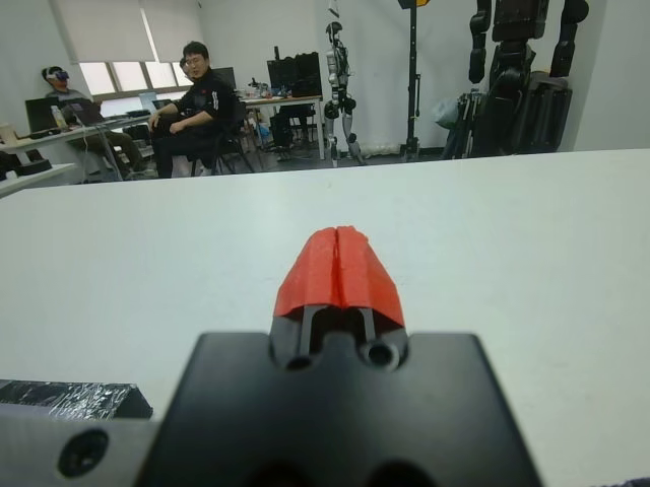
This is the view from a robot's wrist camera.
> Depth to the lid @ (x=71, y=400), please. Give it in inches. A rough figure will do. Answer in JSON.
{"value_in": 6}
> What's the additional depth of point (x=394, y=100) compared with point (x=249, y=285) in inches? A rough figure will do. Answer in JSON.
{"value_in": 101}
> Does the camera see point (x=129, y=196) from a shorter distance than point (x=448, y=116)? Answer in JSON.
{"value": true}
